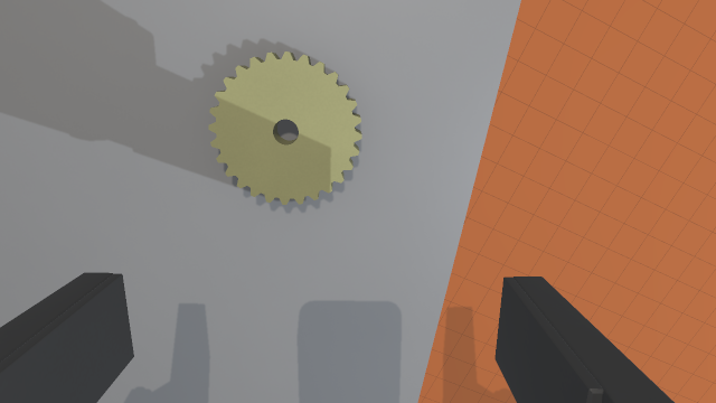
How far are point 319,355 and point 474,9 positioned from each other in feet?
0.499

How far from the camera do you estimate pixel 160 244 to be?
0.174 metres

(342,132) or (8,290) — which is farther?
(8,290)

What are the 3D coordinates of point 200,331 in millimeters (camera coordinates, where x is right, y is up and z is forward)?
(-67, -56, 186)

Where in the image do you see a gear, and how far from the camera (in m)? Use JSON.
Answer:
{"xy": [262, 140], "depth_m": 0.154}

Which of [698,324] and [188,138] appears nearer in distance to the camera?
[188,138]

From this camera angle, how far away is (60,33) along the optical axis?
151 millimetres

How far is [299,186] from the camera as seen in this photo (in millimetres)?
159

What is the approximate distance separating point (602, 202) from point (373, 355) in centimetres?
11.6

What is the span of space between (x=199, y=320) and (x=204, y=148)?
0.074 m

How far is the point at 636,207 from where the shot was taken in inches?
6.96

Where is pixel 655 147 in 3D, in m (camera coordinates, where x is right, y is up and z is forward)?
(0.116, 0.021, 0.170)

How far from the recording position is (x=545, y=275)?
0.184 m

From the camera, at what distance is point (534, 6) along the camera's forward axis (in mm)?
154

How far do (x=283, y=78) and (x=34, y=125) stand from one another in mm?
95

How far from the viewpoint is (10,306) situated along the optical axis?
0.590 ft

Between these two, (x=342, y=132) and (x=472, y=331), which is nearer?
(x=342, y=132)

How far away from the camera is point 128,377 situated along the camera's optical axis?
192 millimetres
